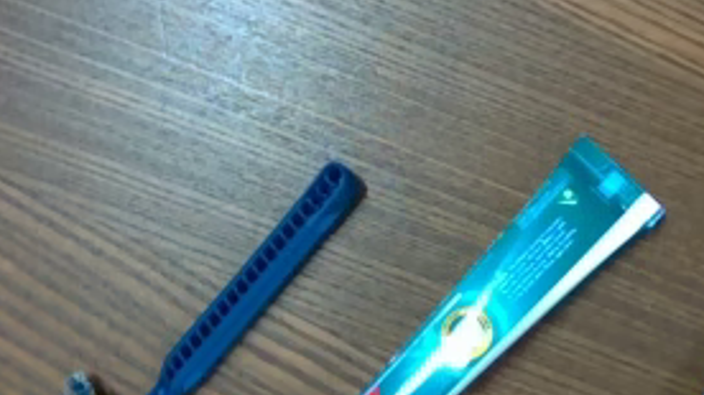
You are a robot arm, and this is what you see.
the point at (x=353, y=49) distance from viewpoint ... 27 centimetres
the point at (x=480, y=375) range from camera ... 25 centimetres
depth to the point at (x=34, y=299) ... 28 centimetres
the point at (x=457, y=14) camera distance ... 26 centimetres
